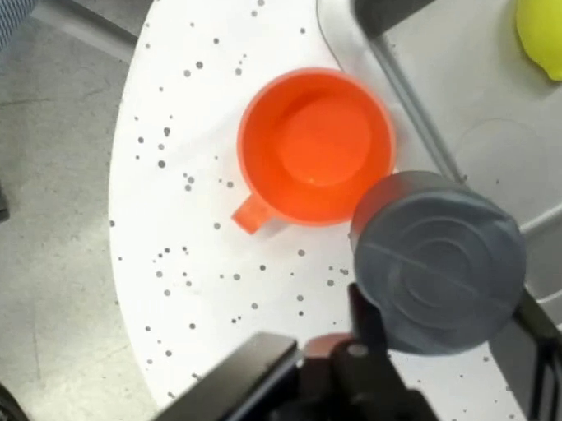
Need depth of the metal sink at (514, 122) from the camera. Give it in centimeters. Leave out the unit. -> 31.5
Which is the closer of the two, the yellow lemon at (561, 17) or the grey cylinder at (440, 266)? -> grey cylinder
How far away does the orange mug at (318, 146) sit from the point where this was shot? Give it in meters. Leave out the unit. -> 0.252
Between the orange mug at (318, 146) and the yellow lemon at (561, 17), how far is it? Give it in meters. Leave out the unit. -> 0.124
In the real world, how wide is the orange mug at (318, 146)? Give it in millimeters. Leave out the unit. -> 62
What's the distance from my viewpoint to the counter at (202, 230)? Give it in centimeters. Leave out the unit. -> 27.3
